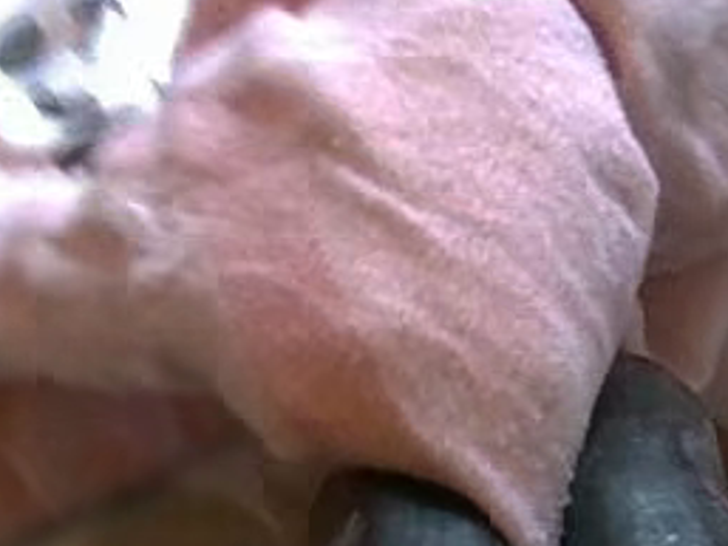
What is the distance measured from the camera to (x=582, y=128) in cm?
8.5

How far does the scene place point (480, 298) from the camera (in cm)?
7.1

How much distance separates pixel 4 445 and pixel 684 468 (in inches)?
10.62

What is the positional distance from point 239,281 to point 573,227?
2.3 cm

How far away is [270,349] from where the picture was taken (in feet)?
0.238

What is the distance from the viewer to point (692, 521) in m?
0.062

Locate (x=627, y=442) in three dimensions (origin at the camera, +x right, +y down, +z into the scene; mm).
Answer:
(17, 11, 70)

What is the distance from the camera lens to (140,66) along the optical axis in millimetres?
358

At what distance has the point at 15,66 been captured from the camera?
35.1cm

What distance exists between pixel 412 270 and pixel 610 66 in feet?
0.120

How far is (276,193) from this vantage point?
0.081 m

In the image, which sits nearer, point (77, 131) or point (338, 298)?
point (338, 298)

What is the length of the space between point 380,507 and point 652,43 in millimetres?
58

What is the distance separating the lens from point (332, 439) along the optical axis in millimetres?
68

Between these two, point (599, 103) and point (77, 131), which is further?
point (77, 131)

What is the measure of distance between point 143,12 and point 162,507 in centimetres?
15.7

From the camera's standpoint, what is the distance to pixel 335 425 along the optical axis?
0.222 feet

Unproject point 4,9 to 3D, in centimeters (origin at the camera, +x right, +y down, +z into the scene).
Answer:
(-10.7, -7.8, 35.9)

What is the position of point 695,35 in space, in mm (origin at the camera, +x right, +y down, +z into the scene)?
(32, -23, 109)
